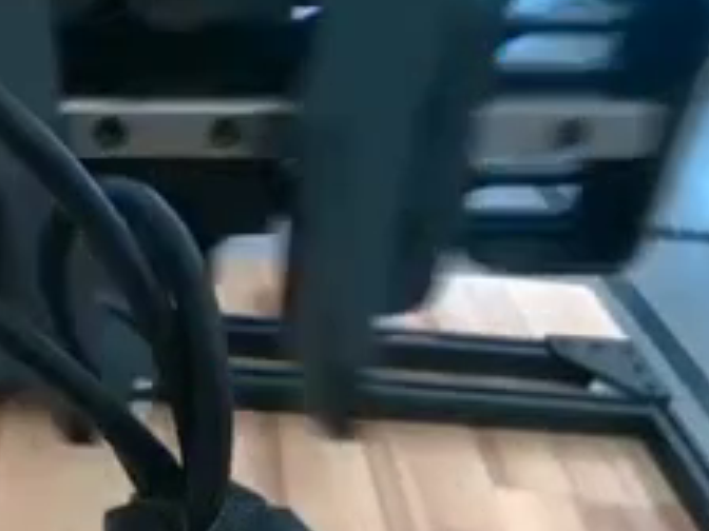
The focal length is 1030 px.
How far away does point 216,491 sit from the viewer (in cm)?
10.4

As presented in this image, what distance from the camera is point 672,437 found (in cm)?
65.6

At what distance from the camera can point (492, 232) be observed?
0.700ft

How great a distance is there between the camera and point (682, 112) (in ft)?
0.658

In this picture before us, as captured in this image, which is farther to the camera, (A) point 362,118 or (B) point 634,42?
(B) point 634,42

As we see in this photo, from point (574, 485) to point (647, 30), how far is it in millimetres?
462

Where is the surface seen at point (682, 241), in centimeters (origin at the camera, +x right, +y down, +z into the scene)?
(85.8, -4.9, 312.3)

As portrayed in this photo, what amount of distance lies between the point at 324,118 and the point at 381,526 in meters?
0.420

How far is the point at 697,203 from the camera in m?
3.387

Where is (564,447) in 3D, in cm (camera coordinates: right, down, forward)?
(12.1, 11.0, 65.2)

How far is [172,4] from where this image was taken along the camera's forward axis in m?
0.181

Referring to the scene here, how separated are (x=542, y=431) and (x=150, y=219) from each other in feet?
1.890

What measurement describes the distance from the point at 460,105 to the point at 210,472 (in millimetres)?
91

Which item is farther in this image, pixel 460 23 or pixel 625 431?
pixel 625 431

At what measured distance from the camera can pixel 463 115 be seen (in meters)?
0.178

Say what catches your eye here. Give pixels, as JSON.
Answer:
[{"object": "black cable", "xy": [36, 203]}]

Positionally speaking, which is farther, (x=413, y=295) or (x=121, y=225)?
(x=413, y=295)

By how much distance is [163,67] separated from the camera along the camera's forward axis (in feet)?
0.602
